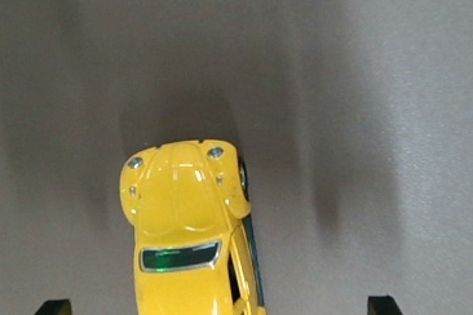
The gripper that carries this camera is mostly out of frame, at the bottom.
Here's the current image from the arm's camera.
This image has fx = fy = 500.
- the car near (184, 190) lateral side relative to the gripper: left
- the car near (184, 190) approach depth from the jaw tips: 2.1cm
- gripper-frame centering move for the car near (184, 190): 1.5cm left, 3.3cm up
